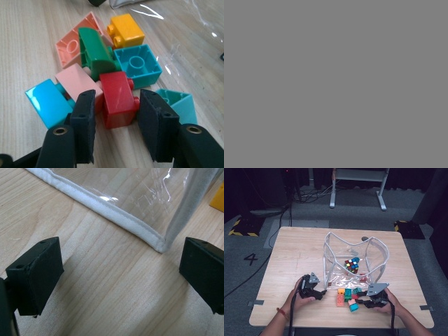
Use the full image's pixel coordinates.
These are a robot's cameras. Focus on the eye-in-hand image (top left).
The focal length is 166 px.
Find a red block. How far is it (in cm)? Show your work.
Pixel: (118, 100)
Edges: (105, 101), (135, 97)
Size in pixels = √((135 - 105)² + (101 - 97)²) = 30 px
Actual size ≈ 1.8 cm
Distance = focal length × actual size / size in pixels = 166 × 1.8 / 30 = 10.0 cm
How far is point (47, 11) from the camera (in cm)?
19.6
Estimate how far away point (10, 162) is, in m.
0.06
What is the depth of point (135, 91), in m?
0.15
